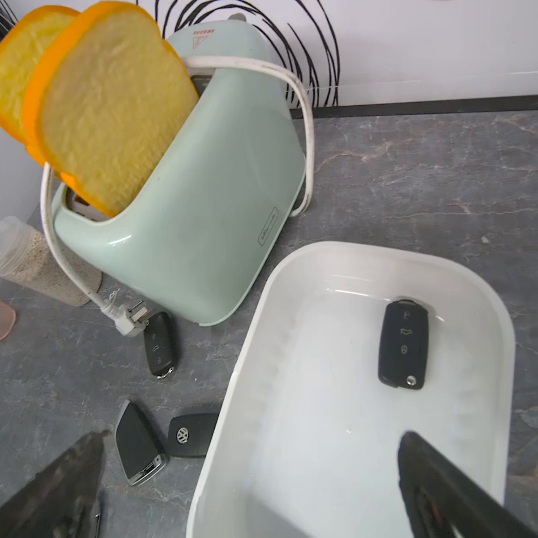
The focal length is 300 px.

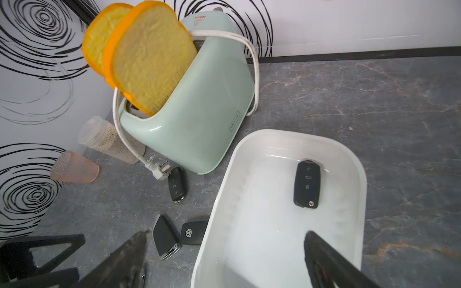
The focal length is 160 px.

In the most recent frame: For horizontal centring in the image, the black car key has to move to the left.
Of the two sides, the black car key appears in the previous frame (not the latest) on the right.
